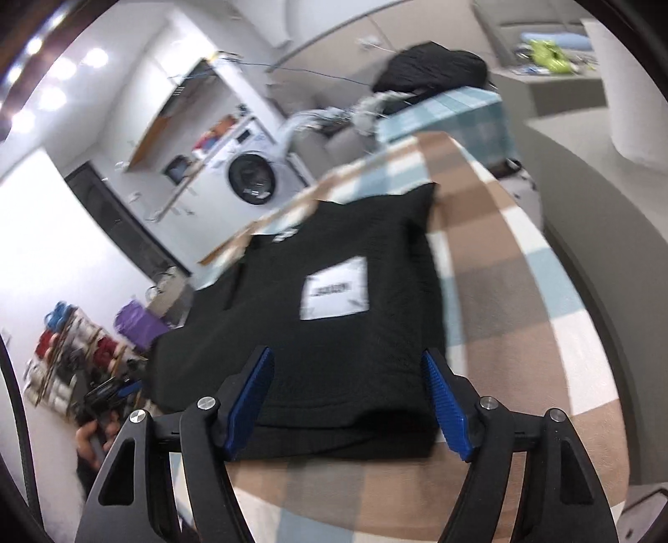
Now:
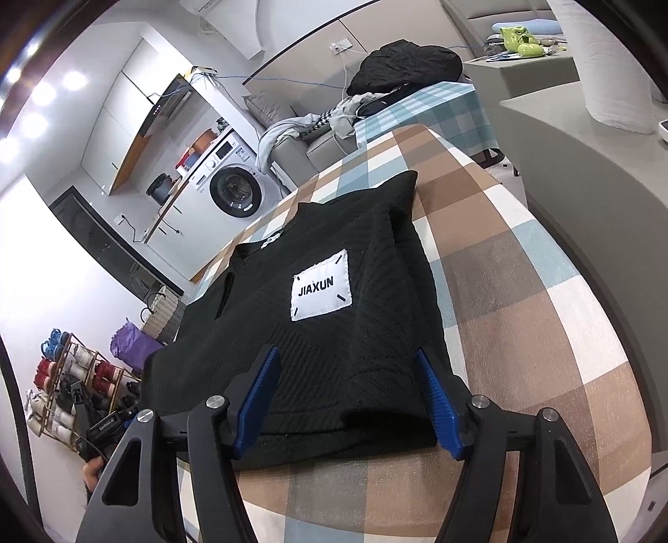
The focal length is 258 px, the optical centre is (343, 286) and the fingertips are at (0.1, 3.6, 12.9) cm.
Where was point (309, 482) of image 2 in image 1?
[307, 477]
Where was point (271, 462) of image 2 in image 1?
[273, 455]
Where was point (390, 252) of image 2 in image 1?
[406, 264]
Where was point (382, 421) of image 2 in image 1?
[382, 426]
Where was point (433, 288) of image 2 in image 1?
[444, 305]
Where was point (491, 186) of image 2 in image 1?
[509, 207]
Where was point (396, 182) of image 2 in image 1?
[417, 194]
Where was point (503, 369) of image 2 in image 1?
[501, 391]
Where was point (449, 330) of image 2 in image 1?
[454, 348]
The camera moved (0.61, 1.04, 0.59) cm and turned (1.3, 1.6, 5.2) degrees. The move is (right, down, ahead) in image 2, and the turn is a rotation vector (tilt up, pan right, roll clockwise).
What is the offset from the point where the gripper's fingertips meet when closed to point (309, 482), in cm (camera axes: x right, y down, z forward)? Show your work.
Same point in image 1: (307, 477)
Lens distortion: too large to triangulate
Estimated depth ≈ 14.3 cm
Right of the camera ≈ -2.4 cm
Down from the camera ≈ 13.9 cm
Offset = (right, down, depth) - fingertips = (-2.4, 13.9, 14.3) - (0.1, 3.6, 12.9) = (-2.5, 10.3, 1.4) cm
Between the fingers? no
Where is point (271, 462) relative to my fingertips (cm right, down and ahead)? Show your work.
Same point in image 1: (273, 455)
Lens distortion: too large to triangulate
Estimated depth ≈ 15.6 cm
Right of the camera ≈ -5.4 cm
Down from the camera ≈ 13.3 cm
Offset = (right, down, depth) - fingertips = (-5.4, 13.3, 15.6) - (0.1, 3.6, 12.9) = (-5.5, 9.7, 2.7) cm
Between the fingers? no
